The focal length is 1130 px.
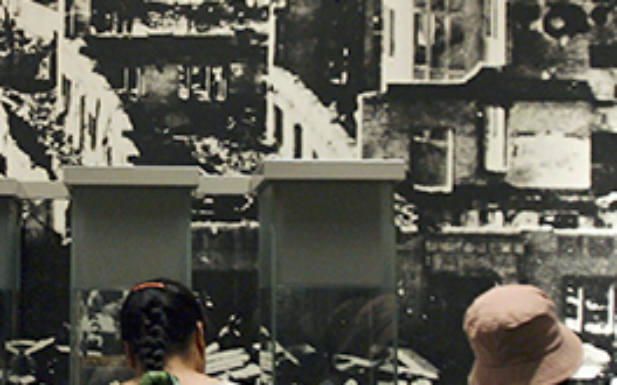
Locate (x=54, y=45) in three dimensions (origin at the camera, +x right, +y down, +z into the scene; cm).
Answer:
(-112, -65, 490)

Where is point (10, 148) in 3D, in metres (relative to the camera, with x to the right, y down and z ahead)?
(-1.30, -0.19, 4.83)

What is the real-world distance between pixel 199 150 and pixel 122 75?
0.48 meters

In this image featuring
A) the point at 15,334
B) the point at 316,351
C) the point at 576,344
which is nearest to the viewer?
the point at 576,344

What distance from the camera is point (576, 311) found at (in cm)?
503

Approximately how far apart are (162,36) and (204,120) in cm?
42

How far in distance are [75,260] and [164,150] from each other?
0.95m

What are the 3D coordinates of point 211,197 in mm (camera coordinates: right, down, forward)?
(-414, 20, 4814)

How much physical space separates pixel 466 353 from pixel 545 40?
56.1 inches

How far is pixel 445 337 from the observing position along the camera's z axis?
4.96 meters

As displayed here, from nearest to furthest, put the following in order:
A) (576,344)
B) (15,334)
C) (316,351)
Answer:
(576,344) → (316,351) → (15,334)

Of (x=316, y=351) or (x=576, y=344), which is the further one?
(x=316, y=351)

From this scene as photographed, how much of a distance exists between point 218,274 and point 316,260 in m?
0.93

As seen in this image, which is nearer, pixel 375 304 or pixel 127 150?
pixel 375 304

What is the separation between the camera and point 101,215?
409 centimetres

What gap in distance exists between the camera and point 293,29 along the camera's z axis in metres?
5.01

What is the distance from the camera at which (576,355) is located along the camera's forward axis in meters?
2.73

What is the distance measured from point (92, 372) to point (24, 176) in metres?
1.09

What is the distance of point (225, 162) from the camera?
4920 mm

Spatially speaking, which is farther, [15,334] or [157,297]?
[15,334]

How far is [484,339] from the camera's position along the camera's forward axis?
276 centimetres

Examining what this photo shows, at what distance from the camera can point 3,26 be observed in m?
4.89

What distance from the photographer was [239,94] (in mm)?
4959
